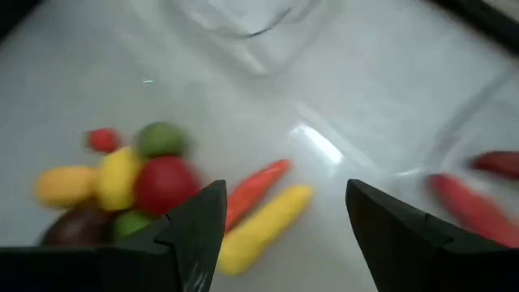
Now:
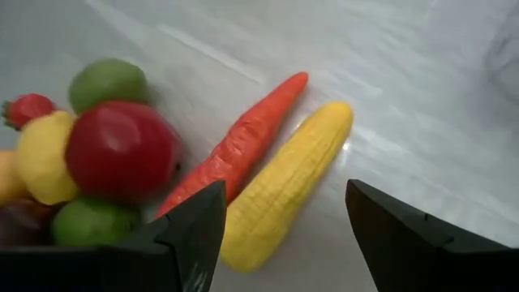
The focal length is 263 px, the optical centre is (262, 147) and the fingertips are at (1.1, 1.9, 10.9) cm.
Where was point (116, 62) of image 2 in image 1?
[169, 129]
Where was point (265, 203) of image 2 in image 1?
[250, 240]
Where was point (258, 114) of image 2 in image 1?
[252, 183]
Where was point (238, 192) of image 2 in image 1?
[233, 228]
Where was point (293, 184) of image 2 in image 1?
[267, 232]
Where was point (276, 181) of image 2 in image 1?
[258, 229]
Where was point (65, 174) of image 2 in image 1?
[127, 193]
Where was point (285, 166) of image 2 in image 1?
[264, 221]
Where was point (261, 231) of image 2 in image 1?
[245, 255]
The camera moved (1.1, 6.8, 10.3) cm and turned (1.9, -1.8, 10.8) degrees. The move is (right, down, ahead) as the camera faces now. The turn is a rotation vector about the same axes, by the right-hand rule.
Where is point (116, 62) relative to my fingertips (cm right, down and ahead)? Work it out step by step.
Match in image 1: (169, 129)
Lens distortion: small
Corrected for the turn = (169, 129) rotated by (-1.9, 1.8, -10.8) degrees = (177, 155)
Disparity in y = 155 - 62 = 93 px
Pixels from centre = 155 - 147 = 8 px
Depth = (focal length * move down - pixels from centre * move ahead) / disparity = (263 * 6.8 - 8 * 10.3) / 93 = (1788.4 - 82.4) / 93 = 1706 / 93 = 18.3 cm
Right of the camera = (x - centre x) * depth / focal length = (116 - 262) * 18.3 / 263 = -10.2 cm
Down from the camera = (y - centre y) * depth / focal length = (62 - 147) * 18.3 / 263 = -5.9 cm
Offset = (right, down, depth) - fingertips = (-10.2, -5.9, 18.3) - (1.1, 1.9, 10.9) = (-11.3, -7.8, 7.4) cm
Would closing now pinch that exact spot? no
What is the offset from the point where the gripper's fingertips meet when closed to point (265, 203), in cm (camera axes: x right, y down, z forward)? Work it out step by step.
Match in image 1: (250, 240)
Lens distortion: small
Corrected for the turn = (250, 240) rotated by (-1.9, 1.8, -10.8) degrees = (277, 250)
Disparity in y = 250 - 203 = 47 px
Pixels from centre = 250 - 147 = 103 px
Depth = (focal length * move down - pixels from centre * move ahead) / disparity = (263 * 6.8 - 103 * 10.3) / 47 = (1788.4 - 1060.9) / 47 = 727.5 / 47 = 15.5 cm
Right of the camera = (x - centre x) * depth / focal length = (265 - 262) * 15.5 / 263 = 0.2 cm
Down from the camera = (y - centre y) * depth / focal length = (203 - 147) * 15.5 / 263 = 3.3 cm
Offset = (right, down, depth) - fingertips = (0.2, 3.3, 15.5) - (1.1, 1.9, 10.9) = (-0.9, 1.4, 4.6) cm
Would closing now pinch that exact spot? no
